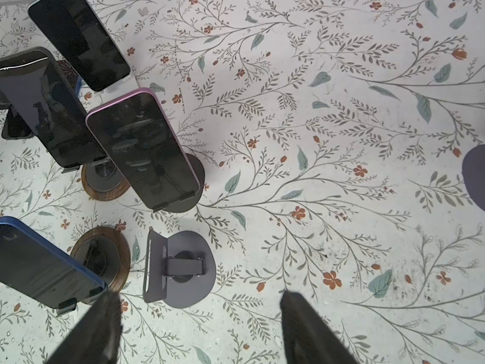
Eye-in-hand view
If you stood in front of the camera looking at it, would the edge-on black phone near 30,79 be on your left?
No.
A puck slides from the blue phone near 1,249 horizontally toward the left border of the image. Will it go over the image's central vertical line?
No.
